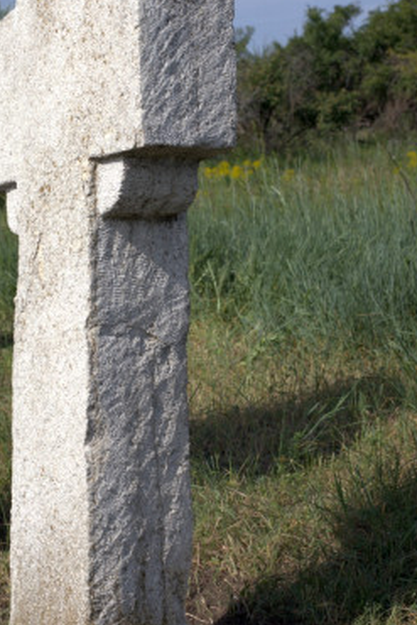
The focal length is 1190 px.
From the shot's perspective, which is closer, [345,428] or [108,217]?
[108,217]

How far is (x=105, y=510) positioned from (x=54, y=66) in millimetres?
979

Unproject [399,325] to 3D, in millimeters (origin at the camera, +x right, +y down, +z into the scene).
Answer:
(848, 55, 5350)

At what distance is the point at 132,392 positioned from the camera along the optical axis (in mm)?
2578

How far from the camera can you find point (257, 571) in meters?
3.72

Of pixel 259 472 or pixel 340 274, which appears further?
pixel 340 274

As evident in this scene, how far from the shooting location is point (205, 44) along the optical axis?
96.3 inches

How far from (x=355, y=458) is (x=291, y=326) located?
165 cm

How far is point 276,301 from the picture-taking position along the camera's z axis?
628 centimetres

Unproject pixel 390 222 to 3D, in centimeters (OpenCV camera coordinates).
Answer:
(98, -49, 647)

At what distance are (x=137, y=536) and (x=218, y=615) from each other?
1.03 metres

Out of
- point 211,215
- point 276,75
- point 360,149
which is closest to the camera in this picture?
point 211,215

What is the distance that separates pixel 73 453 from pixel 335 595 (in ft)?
4.15

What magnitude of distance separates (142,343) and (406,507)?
1572 millimetres

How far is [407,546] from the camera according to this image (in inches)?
145

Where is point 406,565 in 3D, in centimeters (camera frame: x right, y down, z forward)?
(58, 75, 360)

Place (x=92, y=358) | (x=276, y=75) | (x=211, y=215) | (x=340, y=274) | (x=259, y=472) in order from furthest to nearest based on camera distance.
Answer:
(x=276, y=75)
(x=211, y=215)
(x=340, y=274)
(x=259, y=472)
(x=92, y=358)

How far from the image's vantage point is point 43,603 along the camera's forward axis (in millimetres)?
2686

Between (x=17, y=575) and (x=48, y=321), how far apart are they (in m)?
0.61

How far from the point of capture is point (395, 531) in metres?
3.73

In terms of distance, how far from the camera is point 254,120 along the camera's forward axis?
15352 mm

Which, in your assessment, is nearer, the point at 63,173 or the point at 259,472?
the point at 63,173

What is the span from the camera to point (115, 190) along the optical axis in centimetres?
247
